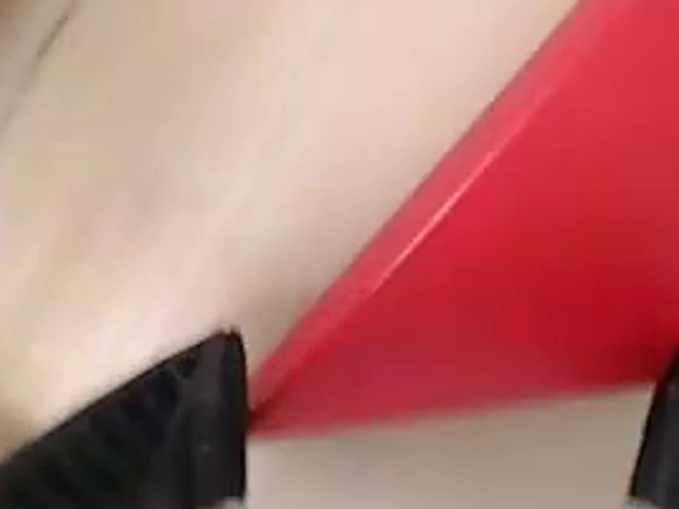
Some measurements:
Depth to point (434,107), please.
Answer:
Roughly 14 cm from the viewpoint.
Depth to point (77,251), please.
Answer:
Roughly 15 cm from the viewpoint.
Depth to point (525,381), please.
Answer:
Roughly 14 cm from the viewpoint.
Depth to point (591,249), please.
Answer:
Roughly 14 cm from the viewpoint.
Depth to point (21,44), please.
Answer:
Roughly 14 cm from the viewpoint.
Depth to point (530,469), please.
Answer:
Roughly 16 cm from the viewpoint.
